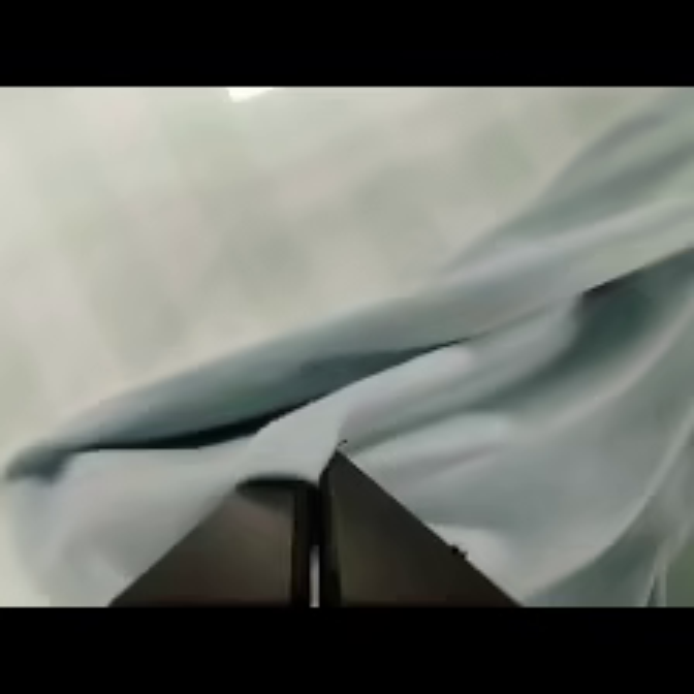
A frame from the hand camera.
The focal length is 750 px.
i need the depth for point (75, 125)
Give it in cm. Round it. Approximately 41 cm.
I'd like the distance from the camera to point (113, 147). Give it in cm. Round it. Roughly 41 cm.
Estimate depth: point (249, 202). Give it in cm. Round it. 41 cm.
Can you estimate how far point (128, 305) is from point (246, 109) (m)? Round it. Around 0.13 m.
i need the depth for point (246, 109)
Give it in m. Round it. That's 0.42 m.
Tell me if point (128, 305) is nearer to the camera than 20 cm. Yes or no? No.
